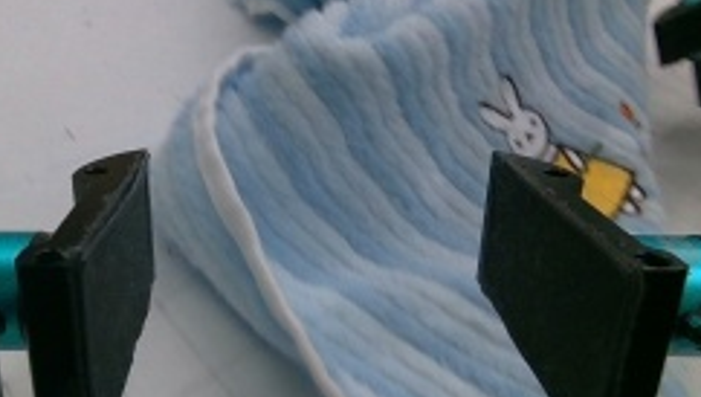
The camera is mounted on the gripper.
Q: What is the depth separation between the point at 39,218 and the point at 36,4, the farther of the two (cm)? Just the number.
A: 7.7
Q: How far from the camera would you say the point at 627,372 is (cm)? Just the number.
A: 7.5
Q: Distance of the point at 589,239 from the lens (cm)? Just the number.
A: 8.1
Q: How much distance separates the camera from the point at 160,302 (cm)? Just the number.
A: 15.5
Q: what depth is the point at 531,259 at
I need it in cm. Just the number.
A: 9.4
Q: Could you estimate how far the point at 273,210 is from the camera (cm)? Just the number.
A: 17.5
